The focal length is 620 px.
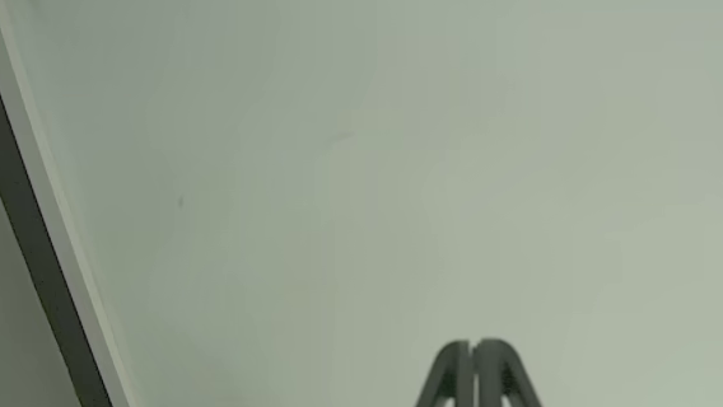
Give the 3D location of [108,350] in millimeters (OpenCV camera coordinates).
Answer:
(-309, 183, 797)

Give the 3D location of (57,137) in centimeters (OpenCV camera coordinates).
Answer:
(-30.9, -6.3, 70.9)

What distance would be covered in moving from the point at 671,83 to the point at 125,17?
51.7cm

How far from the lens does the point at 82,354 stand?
0.813m

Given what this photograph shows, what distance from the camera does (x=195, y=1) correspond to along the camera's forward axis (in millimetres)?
632

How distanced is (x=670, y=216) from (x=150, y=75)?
542mm

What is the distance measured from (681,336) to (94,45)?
0.692 m

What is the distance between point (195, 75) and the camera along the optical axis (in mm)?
657

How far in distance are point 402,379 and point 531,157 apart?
0.319m

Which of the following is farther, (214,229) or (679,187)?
(214,229)

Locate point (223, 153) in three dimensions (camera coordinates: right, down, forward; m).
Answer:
(-0.138, -0.049, 0.683)

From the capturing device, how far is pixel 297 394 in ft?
2.588

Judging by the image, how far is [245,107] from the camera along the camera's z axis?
661mm

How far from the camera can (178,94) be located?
26.31 inches

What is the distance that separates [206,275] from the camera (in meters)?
0.743

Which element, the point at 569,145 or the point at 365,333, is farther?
the point at 365,333

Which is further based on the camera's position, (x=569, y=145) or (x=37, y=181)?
(x=37, y=181)

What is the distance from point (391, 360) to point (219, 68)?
1.220 ft

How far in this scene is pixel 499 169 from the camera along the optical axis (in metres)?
0.638

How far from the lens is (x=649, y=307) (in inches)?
26.15

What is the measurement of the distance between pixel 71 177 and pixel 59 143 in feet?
0.122
